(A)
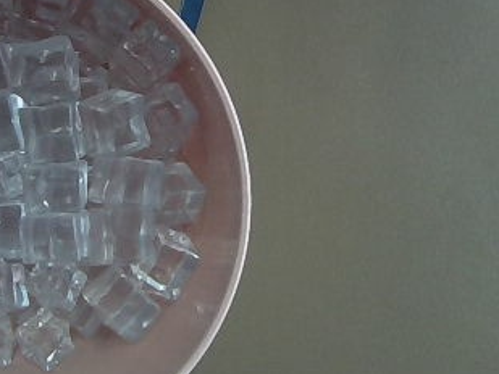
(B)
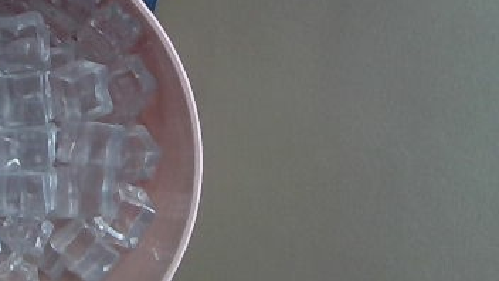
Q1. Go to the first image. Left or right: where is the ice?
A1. Left.

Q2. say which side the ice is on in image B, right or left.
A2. Left.

